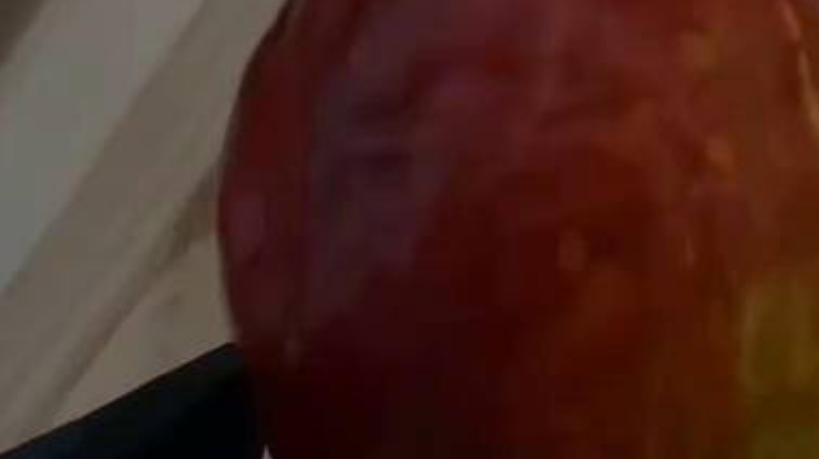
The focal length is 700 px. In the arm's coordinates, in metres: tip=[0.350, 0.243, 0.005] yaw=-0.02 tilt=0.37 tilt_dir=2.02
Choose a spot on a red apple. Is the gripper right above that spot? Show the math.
Red apple: pixel (560, 267)
Spot straight below the gripper: (521, 374)
Error right in the image ≈ 0.008 m
Error up in the image ≈ 0.019 m
Image right, in the arm's axes = (cos(yaw), sin(yaw)) = (cos(-0.02), sin(-0.02)) = (1.000, -0.020)
Image up, in the arm's axes = (-sin(yaw), cos(yaw)) = (0.020, 1.000)
Move = error right × image right + error up × image up = 0.008 × (1.000, -0.020) + 0.019 × (0.020, 1.000) = (0.008, 0.019) m
Goal = tip + move = (0.350, 0.243) + (0.008, 0.019) = (0.358, 0.262) m
Distance to move = √(0.008² + 0.019²) = 0.021 m
Lined up (within 0.02 m)? 0.021 ≥ 0.02, so no
